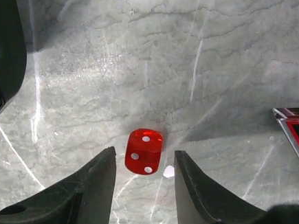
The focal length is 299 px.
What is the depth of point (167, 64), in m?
0.137
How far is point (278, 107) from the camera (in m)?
0.144
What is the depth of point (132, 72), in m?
0.142
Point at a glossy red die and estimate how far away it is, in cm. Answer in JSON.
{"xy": [143, 151], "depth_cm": 14.8}
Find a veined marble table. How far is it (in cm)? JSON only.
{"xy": [243, 29], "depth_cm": 12.5}
